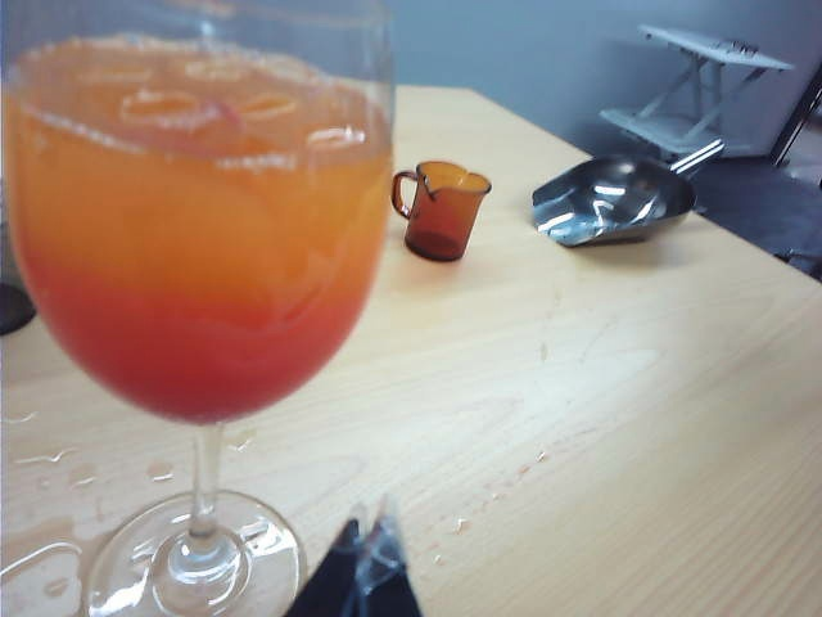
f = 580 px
Question: In image terms, is the amber cup at (439,210) left of the end effector?
A: No
B: Yes
Answer: A

Question: Tell me how far into the scene the amber cup at (439,210) sits, measured from the camera.
A: 93.3 cm
B: 42.7 cm
Answer: B

